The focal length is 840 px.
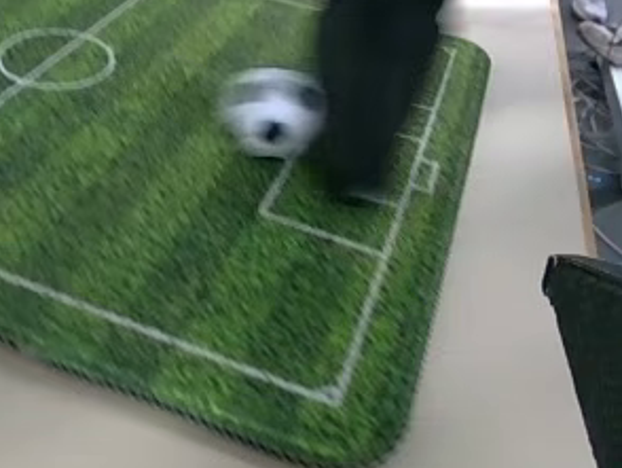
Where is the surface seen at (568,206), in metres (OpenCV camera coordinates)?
(0.074, -0.008, 0.255)

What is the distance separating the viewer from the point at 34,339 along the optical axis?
159mm

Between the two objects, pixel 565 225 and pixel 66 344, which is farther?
pixel 565 225

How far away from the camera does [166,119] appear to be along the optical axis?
0.233m

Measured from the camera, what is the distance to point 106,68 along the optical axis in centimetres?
24.8

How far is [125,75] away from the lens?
0.248m

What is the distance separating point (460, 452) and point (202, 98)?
12.9 cm

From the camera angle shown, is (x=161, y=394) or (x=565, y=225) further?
(x=565, y=225)

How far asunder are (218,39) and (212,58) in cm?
1.4

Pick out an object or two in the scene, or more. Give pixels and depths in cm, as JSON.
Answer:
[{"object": "soccer ball", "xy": [271, 111], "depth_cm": 22.3}]

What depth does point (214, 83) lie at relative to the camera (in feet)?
0.838

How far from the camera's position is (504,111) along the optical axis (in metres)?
0.295

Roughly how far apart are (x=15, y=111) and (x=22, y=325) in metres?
0.081

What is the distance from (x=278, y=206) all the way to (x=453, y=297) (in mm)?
48

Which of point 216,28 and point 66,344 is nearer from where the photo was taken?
point 66,344

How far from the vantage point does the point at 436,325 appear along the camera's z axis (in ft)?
0.649

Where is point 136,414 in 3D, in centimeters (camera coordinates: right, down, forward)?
(-3.3, 3.4, 15.6)

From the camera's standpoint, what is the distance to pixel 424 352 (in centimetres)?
18.5
